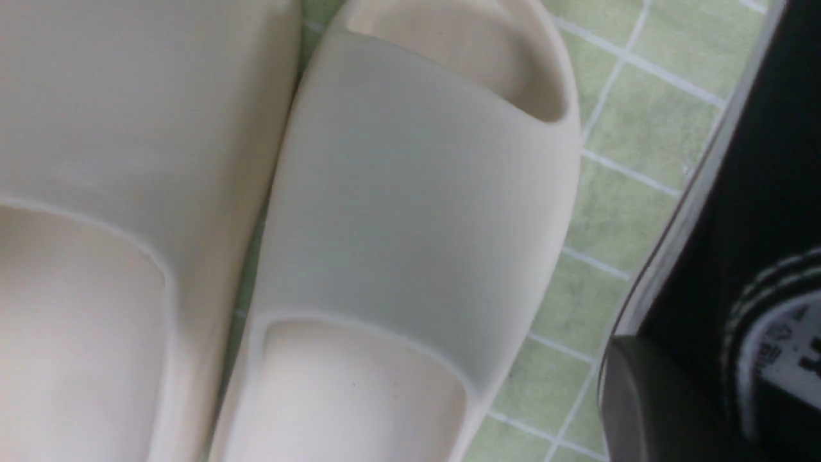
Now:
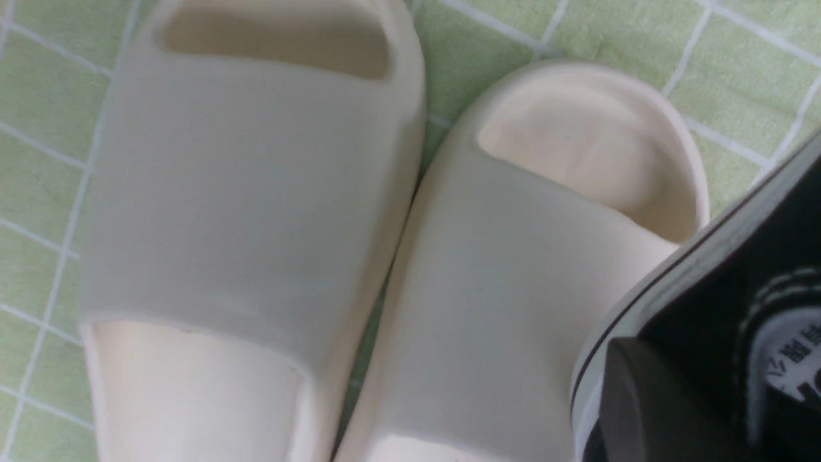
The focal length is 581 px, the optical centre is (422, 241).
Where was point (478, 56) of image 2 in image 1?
out of view
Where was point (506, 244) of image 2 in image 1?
[376, 103]
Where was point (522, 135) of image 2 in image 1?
[395, 26]
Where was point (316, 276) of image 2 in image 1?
[192, 144]
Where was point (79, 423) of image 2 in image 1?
out of view
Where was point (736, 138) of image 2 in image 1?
[592, 30]
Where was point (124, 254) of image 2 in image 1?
out of view
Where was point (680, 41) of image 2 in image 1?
out of view
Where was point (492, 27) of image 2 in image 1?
out of view
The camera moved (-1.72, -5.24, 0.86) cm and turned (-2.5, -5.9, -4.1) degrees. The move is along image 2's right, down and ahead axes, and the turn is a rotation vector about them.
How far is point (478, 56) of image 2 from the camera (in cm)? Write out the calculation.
In image 1: out of view, so can't triangulate
Estimated depth ≈ 21.8 cm
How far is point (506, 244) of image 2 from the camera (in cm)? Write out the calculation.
In image 1: (376, 103)
Lens distortion: small
With the camera's turn undone = (376, 103) rotated by (2.5, 5.9, 4.1) degrees = (447, 75)
Parallax in y = 75 − 244 = -169 px
Pixels from centre = 75 − 241 = -166 px
Depth = (focal length × move down − pixels from centre × move ahead) ÷ parallax = (581 × (-5.24) − (-166) × 0.86) ÷ (-169) = (-3044.44 − (-142.76)) ÷ (-169) = -2901.68 ÷ (-169) = 17.2 cm
